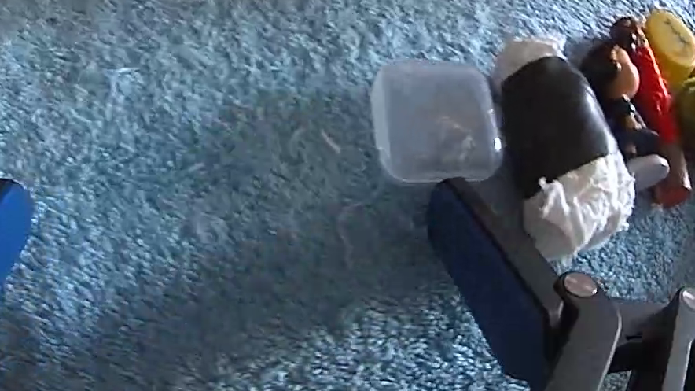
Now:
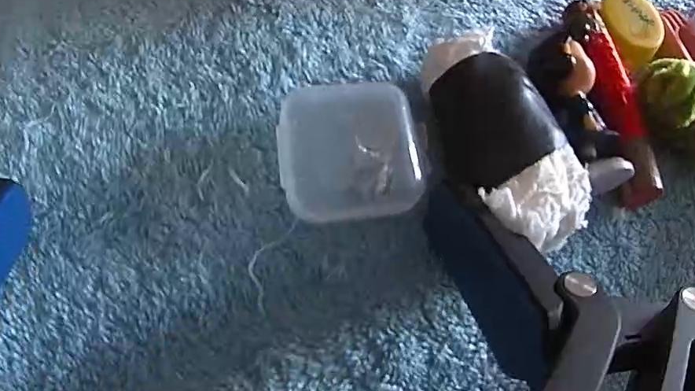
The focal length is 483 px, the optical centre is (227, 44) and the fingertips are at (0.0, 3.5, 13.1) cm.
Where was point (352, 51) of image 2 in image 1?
[431, 37]
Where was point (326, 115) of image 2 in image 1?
[418, 86]
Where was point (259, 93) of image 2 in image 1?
[348, 64]
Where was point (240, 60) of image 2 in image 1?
[330, 33]
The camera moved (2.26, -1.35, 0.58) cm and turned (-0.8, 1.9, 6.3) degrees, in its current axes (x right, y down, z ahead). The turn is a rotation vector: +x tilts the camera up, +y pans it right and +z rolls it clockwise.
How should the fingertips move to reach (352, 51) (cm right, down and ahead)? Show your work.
In image 1: (431, 37)
Lens distortion: too large to triangulate
Estimated depth ≈ 14.4 cm
Right of the camera = (x − centre x) × depth ÷ focal length = (352 − 227) × 14.4 ÷ 483 = 3.7 cm
Down from the camera = (y − centre y) × depth ÷ focal length = (51 − 44) × 14.4 ÷ 483 = 0.2 cm
From the fingertips = (right, down, depth) − fingertips = (3.7, 0.2, 14.4) − (0.0, 3.5, 13.1) = (3.7, -3.3, 1.3) cm
Would the fingertips close on that exact spot? no
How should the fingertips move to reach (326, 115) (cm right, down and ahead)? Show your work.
In image 1: (418, 86)
Lens distortion: too large to triangulate
Estimated depth ≈ 13.0 cm
Right of the camera = (x − centre x) × depth ÷ focal length = (326 − 227) × 13.0 ÷ 483 = 2.7 cm
Down from the camera = (y − centre y) × depth ÷ focal length = (115 − 44) × 13.0 ÷ 483 = 1.9 cm
From the fingertips = (right, down, depth) − fingertips = (2.7, 1.9, 13.0) − (0.0, 3.5, 13.1) = (2.7, -1.6, -0.1) cm
Would the fingertips close on that exact spot? maybe
